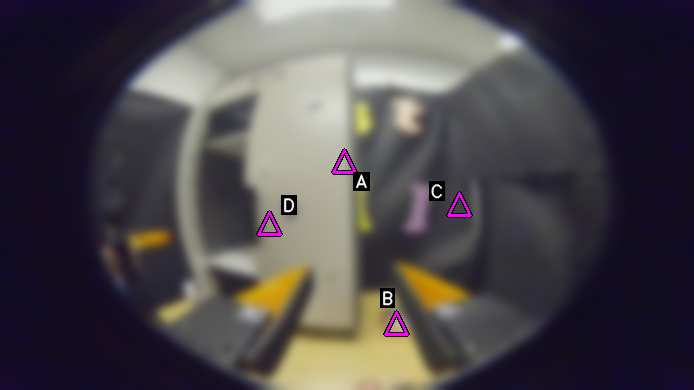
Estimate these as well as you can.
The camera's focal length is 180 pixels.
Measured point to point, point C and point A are 80 centimetres apart.
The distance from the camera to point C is 83 centimetres.
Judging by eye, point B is 49 centimetres from the camera.
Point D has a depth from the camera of 38 centimetres.
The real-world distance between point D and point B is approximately 62 centimetres.
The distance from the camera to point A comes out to 37 centimetres.
